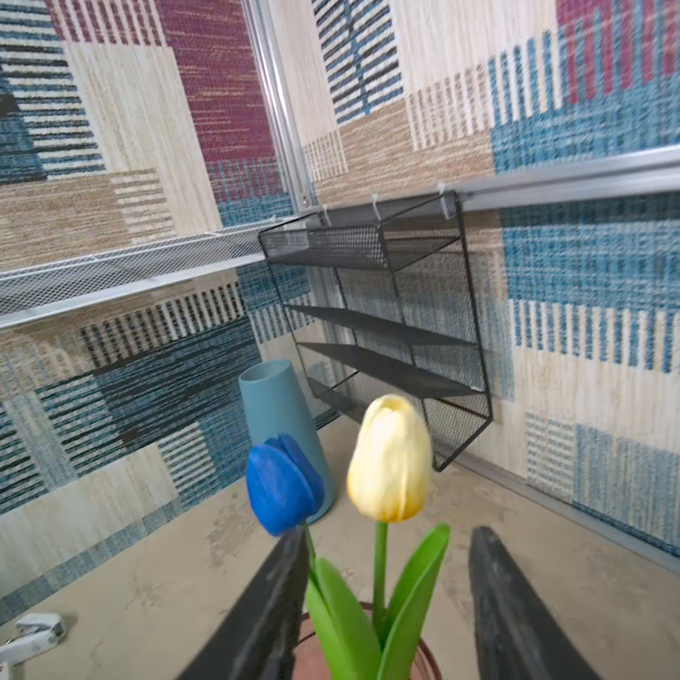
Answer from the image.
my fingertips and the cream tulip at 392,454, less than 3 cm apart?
No.
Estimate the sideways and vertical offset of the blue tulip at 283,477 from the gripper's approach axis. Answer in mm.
Left: 50 mm, then down: 57 mm.
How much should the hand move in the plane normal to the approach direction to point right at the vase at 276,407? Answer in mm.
Left: 142 mm, then down: 214 mm.
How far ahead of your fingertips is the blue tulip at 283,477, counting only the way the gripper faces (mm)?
Roughly 79 mm.
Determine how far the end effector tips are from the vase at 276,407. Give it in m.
Roughly 0.431 m.
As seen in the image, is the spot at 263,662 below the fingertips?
Yes.
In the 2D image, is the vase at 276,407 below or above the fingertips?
Above.
